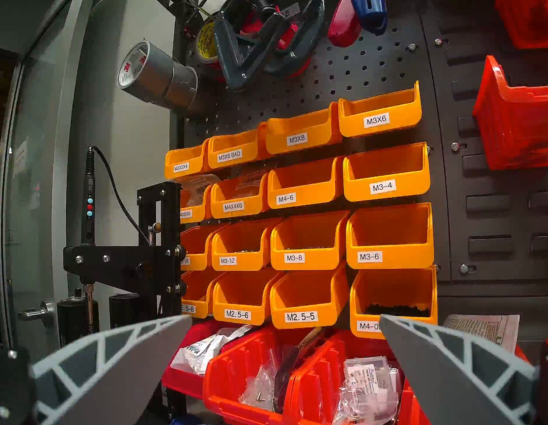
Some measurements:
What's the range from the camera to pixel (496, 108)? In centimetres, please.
Looks like 21.7 centimetres.
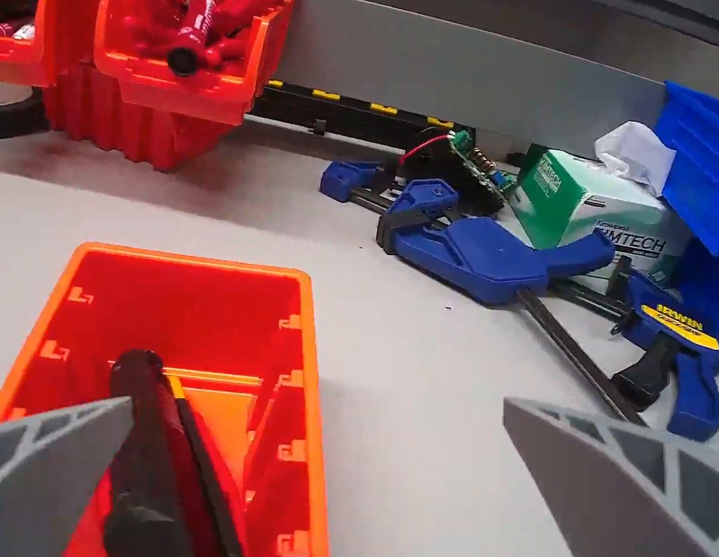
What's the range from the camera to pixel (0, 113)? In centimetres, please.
Looks like 42.0 centimetres.
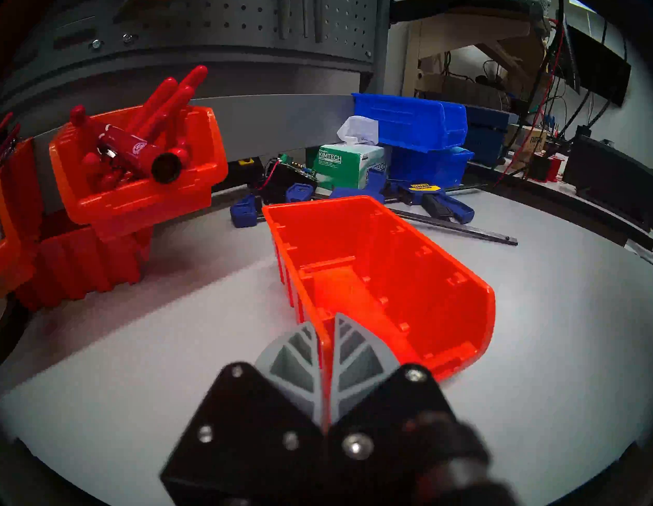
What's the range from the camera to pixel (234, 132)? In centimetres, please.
Looks like 31.4 centimetres.
